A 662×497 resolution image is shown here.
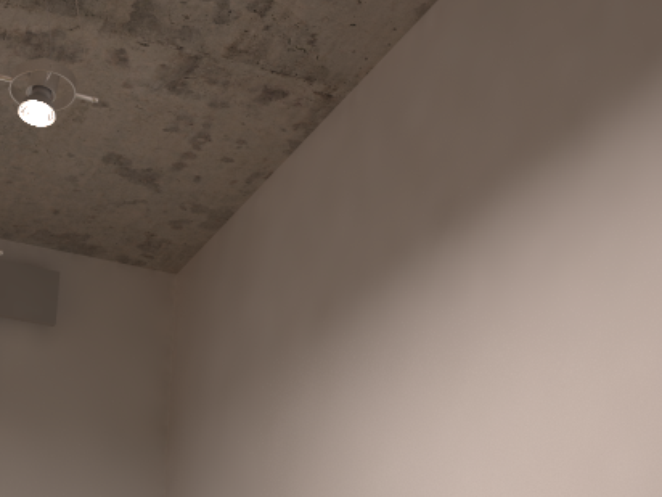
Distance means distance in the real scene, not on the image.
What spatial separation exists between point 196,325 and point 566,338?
204 cm

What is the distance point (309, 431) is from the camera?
3.47 m

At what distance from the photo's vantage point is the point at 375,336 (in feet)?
10.6

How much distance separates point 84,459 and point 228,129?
1.17 metres

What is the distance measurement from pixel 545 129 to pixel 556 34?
0.18 metres

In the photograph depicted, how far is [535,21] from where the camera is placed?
2.90m

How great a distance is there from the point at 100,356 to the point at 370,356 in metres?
1.47

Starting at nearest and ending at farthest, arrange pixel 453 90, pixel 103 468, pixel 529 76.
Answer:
pixel 529 76 → pixel 453 90 → pixel 103 468

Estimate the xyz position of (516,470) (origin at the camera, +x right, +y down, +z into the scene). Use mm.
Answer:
(339, 403, 2593)

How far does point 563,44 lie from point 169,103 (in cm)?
126

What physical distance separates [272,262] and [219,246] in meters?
0.47

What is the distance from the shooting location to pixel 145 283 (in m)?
4.64

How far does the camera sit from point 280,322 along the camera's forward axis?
378 centimetres

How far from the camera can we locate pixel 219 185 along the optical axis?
4.13m

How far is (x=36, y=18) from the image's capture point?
338 cm

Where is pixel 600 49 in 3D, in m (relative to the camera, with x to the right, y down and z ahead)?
(0.48, -0.35, 2.66)

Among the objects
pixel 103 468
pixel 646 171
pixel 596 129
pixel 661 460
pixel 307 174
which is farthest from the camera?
pixel 103 468

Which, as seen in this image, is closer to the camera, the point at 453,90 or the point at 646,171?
the point at 646,171

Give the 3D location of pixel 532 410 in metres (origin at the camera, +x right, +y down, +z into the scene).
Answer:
(0.36, 0.29, 2.59)

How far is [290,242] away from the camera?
384 centimetres

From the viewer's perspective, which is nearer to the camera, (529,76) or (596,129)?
(596,129)

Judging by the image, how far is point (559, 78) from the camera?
277cm

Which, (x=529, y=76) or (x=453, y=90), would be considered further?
(x=453, y=90)
